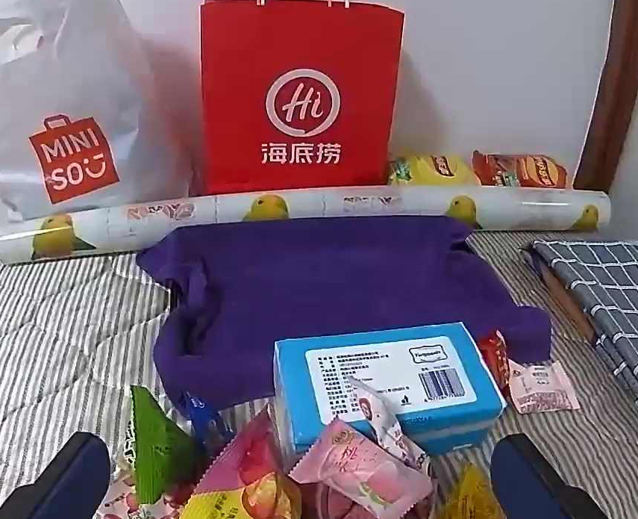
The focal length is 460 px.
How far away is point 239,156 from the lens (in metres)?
0.535

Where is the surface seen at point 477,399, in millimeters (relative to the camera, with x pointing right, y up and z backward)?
(113, -97, -302)

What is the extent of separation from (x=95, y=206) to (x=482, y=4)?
2.001 ft

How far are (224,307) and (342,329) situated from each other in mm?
115

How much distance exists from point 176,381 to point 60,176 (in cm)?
29.6

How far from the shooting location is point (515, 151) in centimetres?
74.8

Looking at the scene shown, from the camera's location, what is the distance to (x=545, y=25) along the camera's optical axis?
0.621m

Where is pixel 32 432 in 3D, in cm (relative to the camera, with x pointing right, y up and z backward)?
(-23.2, -13.5, -29.9)

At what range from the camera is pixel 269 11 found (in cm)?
43.6

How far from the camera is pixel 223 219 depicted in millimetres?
501

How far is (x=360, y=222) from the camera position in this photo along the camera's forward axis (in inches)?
21.05

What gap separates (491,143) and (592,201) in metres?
0.199

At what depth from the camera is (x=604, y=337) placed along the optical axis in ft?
1.389

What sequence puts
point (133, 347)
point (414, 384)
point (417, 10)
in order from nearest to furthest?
1. point (414, 384)
2. point (133, 347)
3. point (417, 10)

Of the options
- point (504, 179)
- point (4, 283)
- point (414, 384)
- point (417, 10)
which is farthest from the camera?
point (504, 179)

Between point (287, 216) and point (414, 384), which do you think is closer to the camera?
point (414, 384)

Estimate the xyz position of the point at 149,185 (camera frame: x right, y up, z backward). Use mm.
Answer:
(-194, 88, -501)

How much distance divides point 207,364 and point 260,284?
0.147 metres

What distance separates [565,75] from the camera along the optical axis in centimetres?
67.8

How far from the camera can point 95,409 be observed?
1.079ft

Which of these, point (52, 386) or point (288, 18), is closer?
point (52, 386)

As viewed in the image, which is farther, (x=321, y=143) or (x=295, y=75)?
(x=321, y=143)

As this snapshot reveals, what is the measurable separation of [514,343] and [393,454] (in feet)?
0.658
